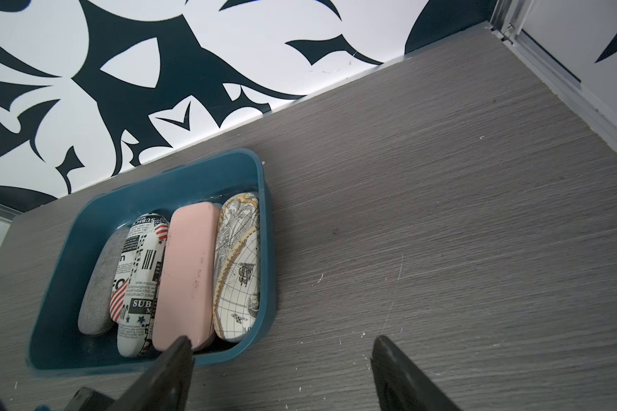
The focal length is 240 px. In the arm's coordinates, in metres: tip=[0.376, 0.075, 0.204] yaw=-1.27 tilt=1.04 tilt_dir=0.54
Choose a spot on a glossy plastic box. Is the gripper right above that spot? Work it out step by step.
Glossy plastic box: pixel (63, 352)
Spot straight below the gripper: (353, 355)
Gap right in the image ≈ -0.385 m
Gap up in the image ≈ -0.001 m
Image right, in the arm's axes = (cos(yaw), sin(yaw)) = (cos(-1.27), sin(-1.27)) = (0.296, -0.955)
Image up, in the arm's axes = (-sin(yaw), cos(yaw)) = (0.955, 0.296)
Move = gap right × image right + gap up × image up = -0.385 × (0.296, -0.955) + (-0.001) × (0.955, 0.296) = (-0.115, 0.367) m
Goal = tip + move = (0.376, 0.075) + (-0.115, 0.367) = (0.261, 0.442) m
Length of the move = √((-0.115)² + 0.367²) = 0.385 m
Lined up (within 0.02 m)? 0.385 ≥ 0.02, so no
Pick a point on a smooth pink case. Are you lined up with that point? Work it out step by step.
Smooth pink case: pixel (187, 279)
Spot straight below the gripper: (353, 355)
Gap right in the image ≈ -0.169 m
Gap up in the image ≈ 0.069 m
Image right, in the arm's axes = (cos(yaw), sin(yaw)) = (cos(-1.27), sin(-1.27)) = (0.296, -0.955)
Image up, in the arm's axes = (-sin(yaw), cos(yaw)) = (0.955, 0.296)
Move = gap right × image right + gap up × image up = -0.169 × (0.296, -0.955) + 0.069 × (0.955, 0.296) = (0.016, 0.182) m
Goal = tip + move = (0.376, 0.075) + (0.016, 0.182) = (0.392, 0.257) m
Length of the move = √(0.016² + 0.182²) = 0.183 m
Lined up (within 0.02 m)? 0.183 ≥ 0.02, so no
